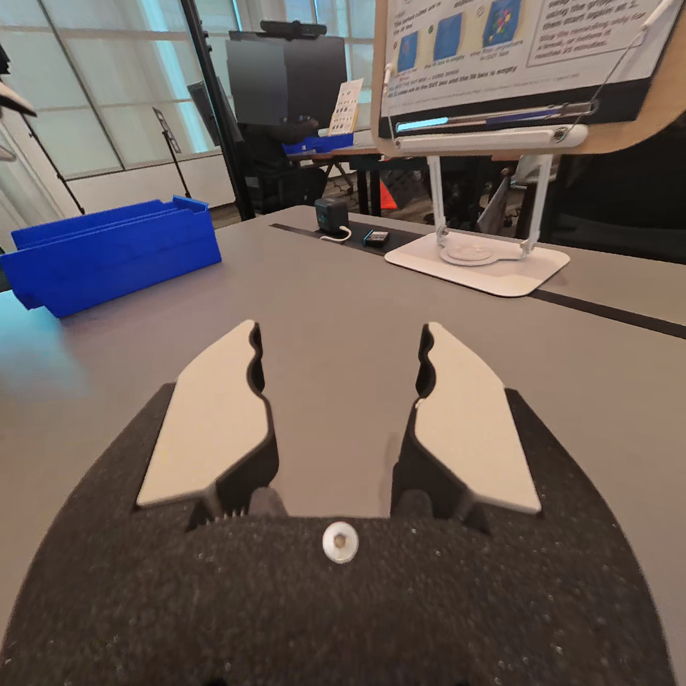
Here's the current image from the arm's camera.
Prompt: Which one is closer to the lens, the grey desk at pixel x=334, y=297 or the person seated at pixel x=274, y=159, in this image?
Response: The grey desk.

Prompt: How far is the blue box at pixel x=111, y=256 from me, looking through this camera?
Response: 43.9 centimeters.

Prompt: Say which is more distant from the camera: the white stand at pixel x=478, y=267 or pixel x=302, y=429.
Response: The white stand at pixel x=478, y=267.

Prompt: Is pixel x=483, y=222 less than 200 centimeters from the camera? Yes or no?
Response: Yes.

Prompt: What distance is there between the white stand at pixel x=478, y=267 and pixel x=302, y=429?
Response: 33.6 centimeters.

